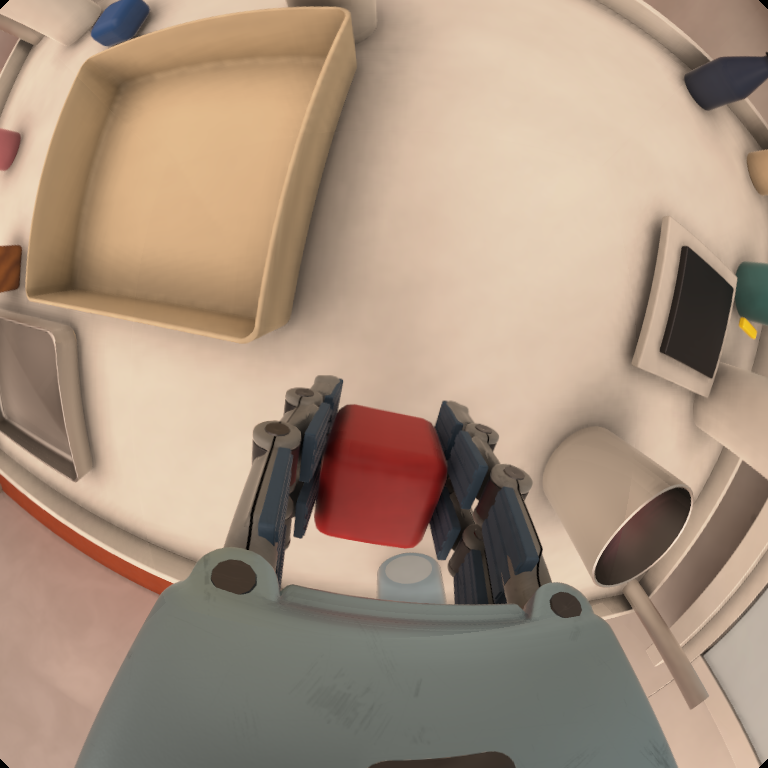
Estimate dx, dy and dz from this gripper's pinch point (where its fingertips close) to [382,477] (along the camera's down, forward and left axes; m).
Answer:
(0.004, -0.030, 0.000)

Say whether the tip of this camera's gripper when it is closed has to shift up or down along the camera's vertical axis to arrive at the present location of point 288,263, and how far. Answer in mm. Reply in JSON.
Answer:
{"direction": "up", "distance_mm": 95}

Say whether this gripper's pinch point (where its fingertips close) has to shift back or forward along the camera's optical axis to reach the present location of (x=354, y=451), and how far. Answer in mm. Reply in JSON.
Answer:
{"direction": "back", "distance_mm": 30}

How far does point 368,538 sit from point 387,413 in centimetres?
5.8

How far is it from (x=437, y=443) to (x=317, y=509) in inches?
2.27

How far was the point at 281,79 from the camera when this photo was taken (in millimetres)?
143

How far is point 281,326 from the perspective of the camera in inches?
7.47

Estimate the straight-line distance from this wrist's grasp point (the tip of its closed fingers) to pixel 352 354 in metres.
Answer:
0.083

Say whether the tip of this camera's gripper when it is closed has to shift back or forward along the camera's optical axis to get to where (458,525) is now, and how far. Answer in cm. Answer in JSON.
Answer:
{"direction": "back", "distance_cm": 3.5}

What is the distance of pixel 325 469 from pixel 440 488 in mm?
45

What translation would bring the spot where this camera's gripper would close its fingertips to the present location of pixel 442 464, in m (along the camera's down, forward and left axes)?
(0.000, -0.026, -0.023)

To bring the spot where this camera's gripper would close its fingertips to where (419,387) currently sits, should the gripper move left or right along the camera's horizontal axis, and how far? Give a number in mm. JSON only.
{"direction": "right", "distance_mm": 24}

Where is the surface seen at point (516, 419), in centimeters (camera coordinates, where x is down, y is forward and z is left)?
(2.6, 22.4, -9.8)

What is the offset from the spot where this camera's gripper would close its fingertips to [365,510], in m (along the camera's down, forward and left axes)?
(0.019, -0.025, 0.007)

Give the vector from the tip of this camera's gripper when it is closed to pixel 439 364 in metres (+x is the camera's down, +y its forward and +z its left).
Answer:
(-0.043, 0.065, -0.037)

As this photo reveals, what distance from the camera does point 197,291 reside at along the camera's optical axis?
19.0cm

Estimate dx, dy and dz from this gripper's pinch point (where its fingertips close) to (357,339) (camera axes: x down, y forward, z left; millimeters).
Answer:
(-59, 60, 17)

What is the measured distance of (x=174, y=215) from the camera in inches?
6.76

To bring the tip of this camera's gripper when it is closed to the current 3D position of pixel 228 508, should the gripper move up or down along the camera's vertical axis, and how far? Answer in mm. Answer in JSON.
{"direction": "down", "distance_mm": 80}

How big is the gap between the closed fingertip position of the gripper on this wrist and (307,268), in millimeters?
123
